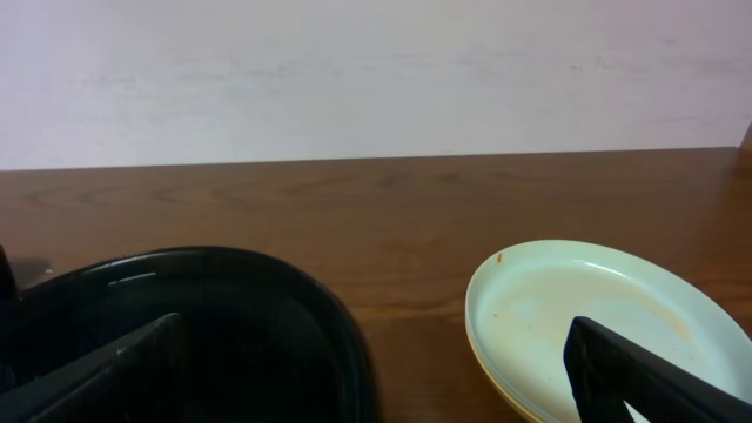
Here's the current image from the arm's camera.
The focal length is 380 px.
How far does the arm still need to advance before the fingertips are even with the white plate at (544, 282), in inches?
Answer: About 8.1 inches, forward only.
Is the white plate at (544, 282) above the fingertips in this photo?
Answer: Yes.
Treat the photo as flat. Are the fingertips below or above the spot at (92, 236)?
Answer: In the photo, the fingertips are below the spot at (92, 236).
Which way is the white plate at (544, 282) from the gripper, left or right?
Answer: The white plate at (544, 282)? right.
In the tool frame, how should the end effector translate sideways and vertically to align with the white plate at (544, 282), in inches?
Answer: The gripper should go 5.9 inches to the right and 4.9 inches down.
